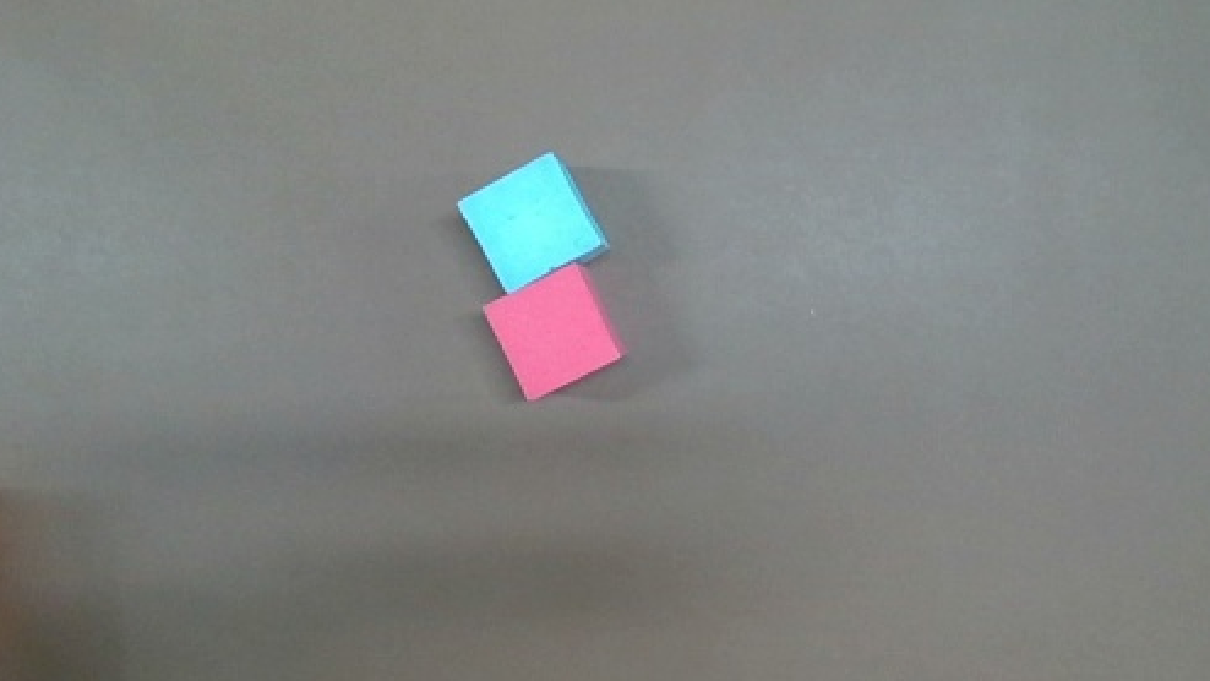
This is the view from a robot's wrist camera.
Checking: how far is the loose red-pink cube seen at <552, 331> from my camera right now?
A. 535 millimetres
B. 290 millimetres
A. 535 millimetres
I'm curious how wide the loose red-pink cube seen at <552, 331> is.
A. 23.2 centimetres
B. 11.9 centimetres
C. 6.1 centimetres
C. 6.1 centimetres
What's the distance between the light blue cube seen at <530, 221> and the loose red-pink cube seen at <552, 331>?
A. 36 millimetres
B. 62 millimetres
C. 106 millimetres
B. 62 millimetres
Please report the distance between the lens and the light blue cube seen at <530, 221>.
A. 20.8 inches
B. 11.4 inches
A. 20.8 inches
